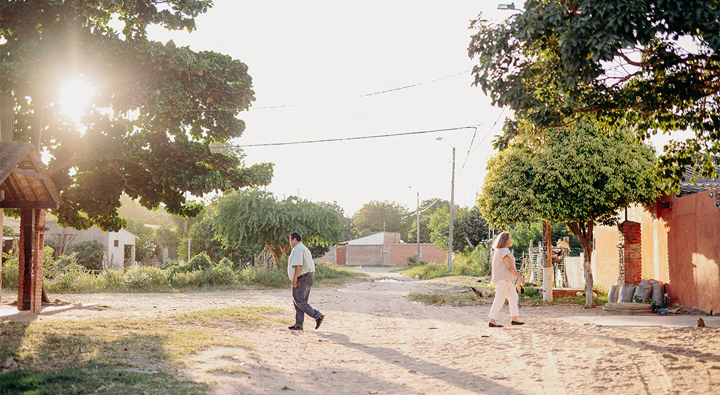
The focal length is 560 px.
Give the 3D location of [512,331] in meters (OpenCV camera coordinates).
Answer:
(2.68, 2.35, 9.83)

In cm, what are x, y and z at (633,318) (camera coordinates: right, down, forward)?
(555, 246, 1136)

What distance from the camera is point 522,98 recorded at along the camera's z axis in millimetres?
7039

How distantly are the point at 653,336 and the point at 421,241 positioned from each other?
61669mm

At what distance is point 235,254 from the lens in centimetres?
3703

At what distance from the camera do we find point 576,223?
14.9 m

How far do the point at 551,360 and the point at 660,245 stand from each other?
8610mm

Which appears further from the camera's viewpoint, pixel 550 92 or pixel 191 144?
pixel 191 144

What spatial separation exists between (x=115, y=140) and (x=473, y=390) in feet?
26.9

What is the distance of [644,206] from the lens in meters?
15.1

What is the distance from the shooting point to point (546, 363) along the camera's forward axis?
7.10m

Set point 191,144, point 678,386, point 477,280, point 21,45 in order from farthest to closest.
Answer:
point 477,280 → point 191,144 → point 21,45 → point 678,386

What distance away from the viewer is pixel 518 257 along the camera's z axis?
98.8 ft

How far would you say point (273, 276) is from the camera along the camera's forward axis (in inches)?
965

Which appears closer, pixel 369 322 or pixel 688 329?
pixel 688 329

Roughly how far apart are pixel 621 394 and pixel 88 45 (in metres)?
10.5

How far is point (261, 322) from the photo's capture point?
1130 centimetres

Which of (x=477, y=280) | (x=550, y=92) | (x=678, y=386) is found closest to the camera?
(x=678, y=386)

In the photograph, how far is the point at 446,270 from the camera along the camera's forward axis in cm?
3400

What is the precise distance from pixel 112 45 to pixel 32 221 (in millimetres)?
4401

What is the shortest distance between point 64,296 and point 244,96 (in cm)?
999

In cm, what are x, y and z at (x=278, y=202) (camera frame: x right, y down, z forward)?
(-399, 26, 2717)
